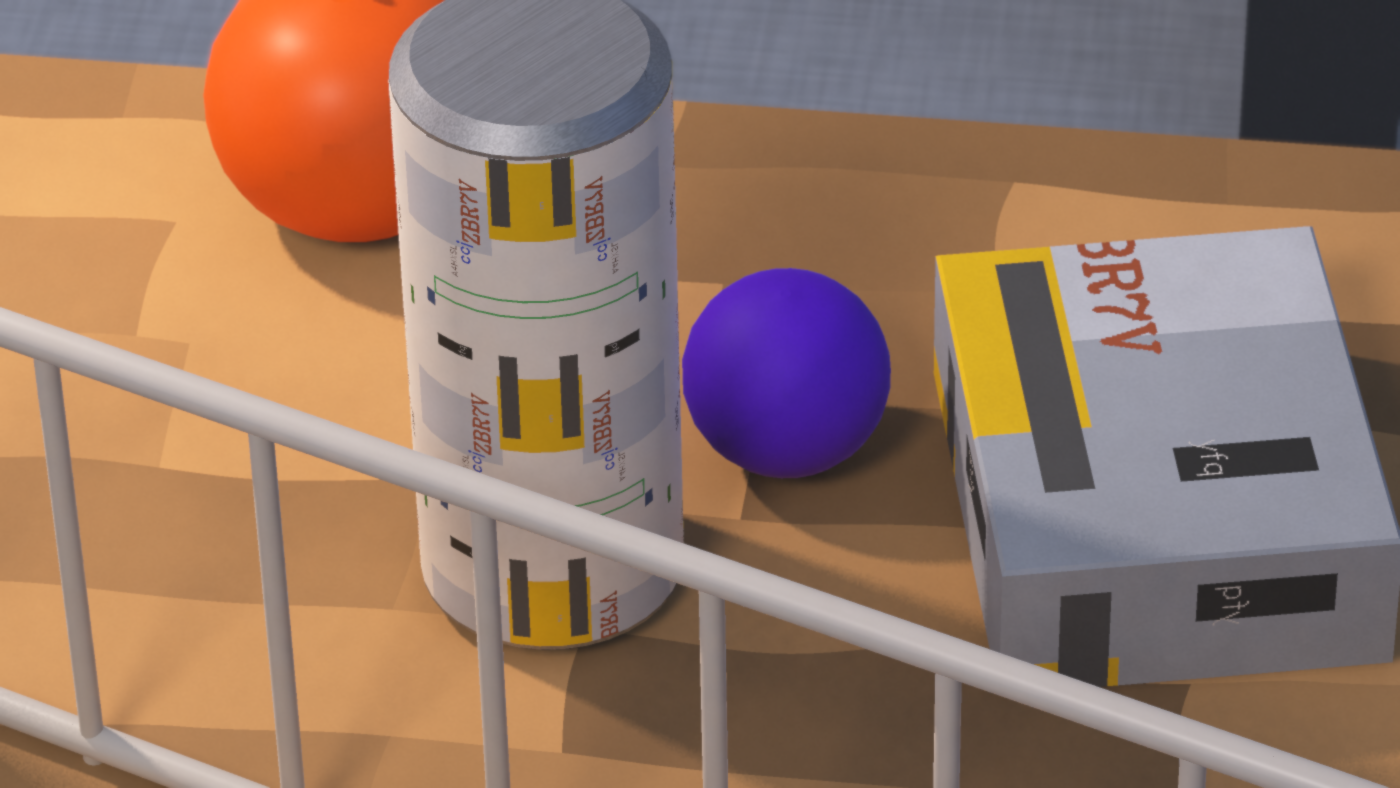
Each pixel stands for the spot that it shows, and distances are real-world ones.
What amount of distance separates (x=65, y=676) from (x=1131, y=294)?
9.02 inches

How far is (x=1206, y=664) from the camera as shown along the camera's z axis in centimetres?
111.1

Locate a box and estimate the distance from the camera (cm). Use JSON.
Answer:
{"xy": [1165, 458], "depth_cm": 111.3}

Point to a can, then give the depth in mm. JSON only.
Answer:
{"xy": [541, 294], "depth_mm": 1056}

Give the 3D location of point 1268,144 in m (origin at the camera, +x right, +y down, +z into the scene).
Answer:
(0.125, -0.055, 1.239)

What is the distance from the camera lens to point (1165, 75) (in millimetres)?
2586

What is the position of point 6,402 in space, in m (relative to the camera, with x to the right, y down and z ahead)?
(-0.145, 0.002, 1.182)

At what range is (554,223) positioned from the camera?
3.430 ft

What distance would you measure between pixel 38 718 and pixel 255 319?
132 millimetres

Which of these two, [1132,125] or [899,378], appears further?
[1132,125]

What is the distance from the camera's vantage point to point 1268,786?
3.095 ft

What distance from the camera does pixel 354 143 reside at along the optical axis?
1180mm

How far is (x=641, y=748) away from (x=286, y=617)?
9.0cm

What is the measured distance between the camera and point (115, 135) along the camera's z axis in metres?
1.248

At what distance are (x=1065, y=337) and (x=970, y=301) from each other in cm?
2.2

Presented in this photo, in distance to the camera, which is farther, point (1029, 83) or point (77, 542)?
point (1029, 83)

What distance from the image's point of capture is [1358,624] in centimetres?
110.8

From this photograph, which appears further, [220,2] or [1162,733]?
[220,2]

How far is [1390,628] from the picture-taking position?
1.110 metres
